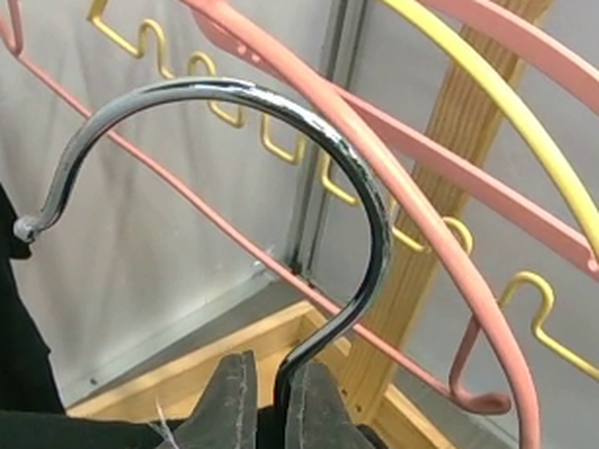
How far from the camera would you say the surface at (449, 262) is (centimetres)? 29.2
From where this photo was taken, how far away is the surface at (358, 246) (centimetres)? 91.4
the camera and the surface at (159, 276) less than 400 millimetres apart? No
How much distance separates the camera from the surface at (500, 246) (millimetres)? 768
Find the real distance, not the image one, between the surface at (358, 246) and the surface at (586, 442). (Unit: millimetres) 329
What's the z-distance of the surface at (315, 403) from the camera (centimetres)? 11.3
